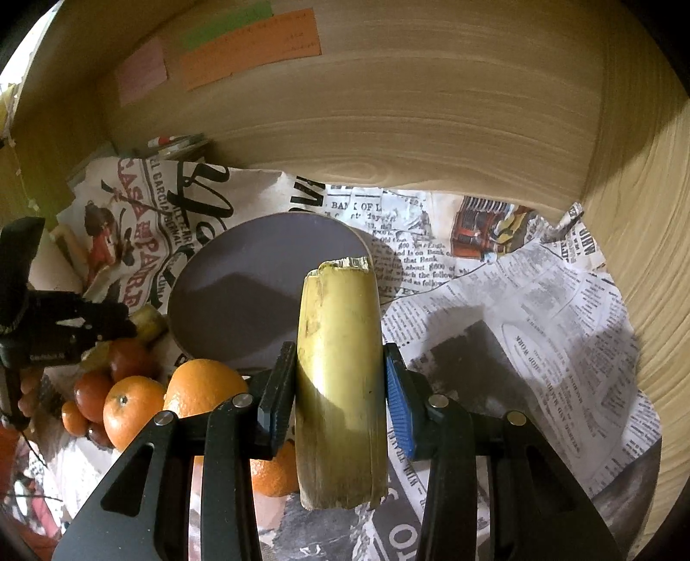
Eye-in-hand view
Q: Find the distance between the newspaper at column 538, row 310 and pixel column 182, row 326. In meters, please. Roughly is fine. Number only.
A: 0.32
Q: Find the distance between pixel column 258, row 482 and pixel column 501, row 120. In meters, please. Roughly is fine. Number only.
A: 0.36
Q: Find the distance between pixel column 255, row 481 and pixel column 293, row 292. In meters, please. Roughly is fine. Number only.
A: 0.16
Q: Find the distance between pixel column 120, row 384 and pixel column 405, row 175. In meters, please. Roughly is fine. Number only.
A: 0.34
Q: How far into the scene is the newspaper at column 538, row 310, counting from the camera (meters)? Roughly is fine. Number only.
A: 0.20
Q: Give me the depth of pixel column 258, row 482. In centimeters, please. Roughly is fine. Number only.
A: 11
